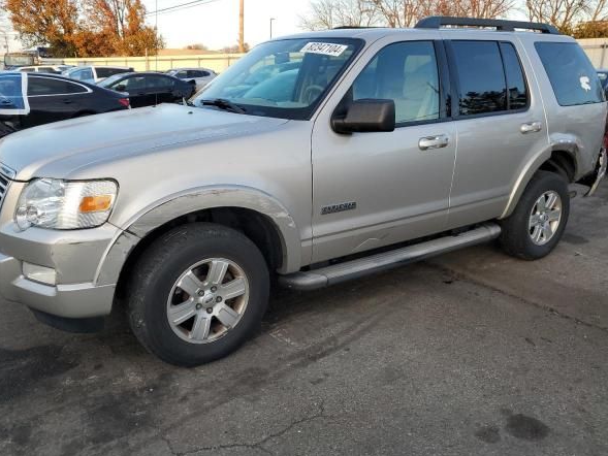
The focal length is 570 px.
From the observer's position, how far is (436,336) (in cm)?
370

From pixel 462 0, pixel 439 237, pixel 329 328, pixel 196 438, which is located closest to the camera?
pixel 196 438

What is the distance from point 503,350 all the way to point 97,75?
64.0 feet

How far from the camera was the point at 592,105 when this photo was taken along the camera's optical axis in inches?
207

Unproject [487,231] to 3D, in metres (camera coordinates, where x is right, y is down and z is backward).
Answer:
(1.51, 0.03, -4.73)

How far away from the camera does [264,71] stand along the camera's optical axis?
409 centimetres

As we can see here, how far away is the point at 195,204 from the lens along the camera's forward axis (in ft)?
9.75

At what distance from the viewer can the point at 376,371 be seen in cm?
325

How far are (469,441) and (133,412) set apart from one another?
1.62 m

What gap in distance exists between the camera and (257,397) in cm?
298

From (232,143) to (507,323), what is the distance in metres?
2.24

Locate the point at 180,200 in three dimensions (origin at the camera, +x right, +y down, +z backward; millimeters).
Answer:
(-632, -140, -2914)

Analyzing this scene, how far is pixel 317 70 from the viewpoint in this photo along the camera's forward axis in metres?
3.76

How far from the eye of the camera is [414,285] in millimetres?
4581

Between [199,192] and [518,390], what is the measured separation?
78.8 inches

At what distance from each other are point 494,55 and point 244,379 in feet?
10.4

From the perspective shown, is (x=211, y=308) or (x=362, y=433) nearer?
(x=362, y=433)

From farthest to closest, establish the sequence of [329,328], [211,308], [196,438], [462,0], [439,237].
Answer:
[462,0] → [439,237] → [329,328] → [211,308] → [196,438]

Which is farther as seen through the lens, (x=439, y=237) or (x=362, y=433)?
(x=439, y=237)

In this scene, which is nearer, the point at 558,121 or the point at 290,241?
the point at 290,241

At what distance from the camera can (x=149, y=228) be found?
2860 mm

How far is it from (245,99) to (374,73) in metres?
0.88

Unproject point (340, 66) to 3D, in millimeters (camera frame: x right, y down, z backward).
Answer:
(230, -1028, -3655)
